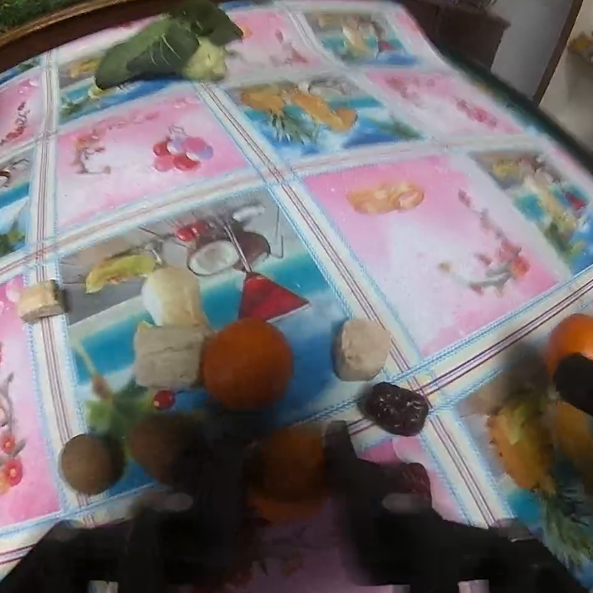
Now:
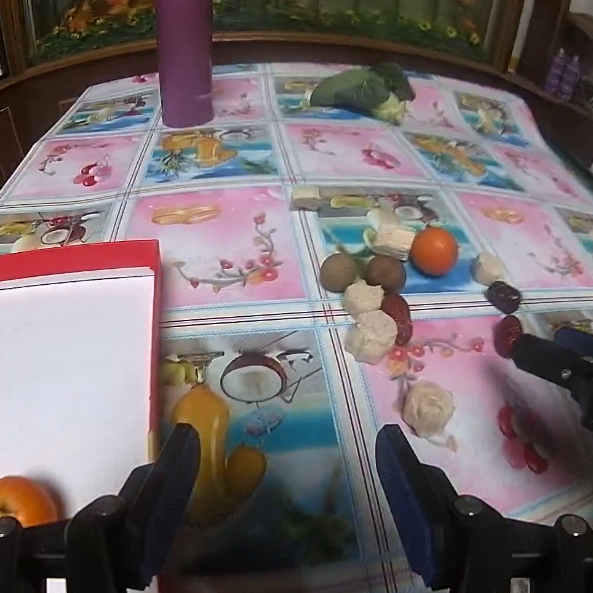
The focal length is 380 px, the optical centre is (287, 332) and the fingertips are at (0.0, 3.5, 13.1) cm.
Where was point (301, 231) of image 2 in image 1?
[44, 367]
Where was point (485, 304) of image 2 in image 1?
[361, 427]
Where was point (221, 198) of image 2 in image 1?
out of view
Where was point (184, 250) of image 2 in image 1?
out of view
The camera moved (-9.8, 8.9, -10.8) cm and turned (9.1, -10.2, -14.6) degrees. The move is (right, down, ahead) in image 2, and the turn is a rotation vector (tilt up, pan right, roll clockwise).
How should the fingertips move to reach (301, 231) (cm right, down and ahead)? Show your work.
Same point in image 1: (44, 367)
Lens distortion: too large to triangulate
Estimated depth ≈ 27.3 cm
Right of the camera ≈ 1.0 cm
Down from the camera ≈ -7.5 cm
From the fingertips = (right, down, depth) - fingertips = (1.0, -7.5, 27.3) - (0.0, 3.5, 13.1) = (1.0, -11.0, 14.2) cm
Between the fingers? no
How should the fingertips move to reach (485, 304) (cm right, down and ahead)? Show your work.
Same point in image 1: (361, 427)
Lens distortion: large, but it has little effect on this depth
Corrected for the turn = (361, 427) rotated by (-9.1, 10.2, 14.6) degrees = (403, 527)
Parallax in y = 527 - 304 = 223 px
Pixels from centre = 527 - 332 = 195 px
Depth = (focal length * move down - pixels from centre * move ahead) / parallax = (380 * 8.9 - 195 * (-10.8)) / 223 = (3382 - (-2106)) / 223 = 5488 / 223 = 24.6 cm
Right of the camera ≈ 14.2 cm
Down from the camera ≈ -2.0 cm
From the fingertips = (right, down, depth) - fingertips = (14.2, -2.0, 24.6) - (0.0, 3.5, 13.1) = (14.2, -5.5, 11.5) cm
Between the fingers? no
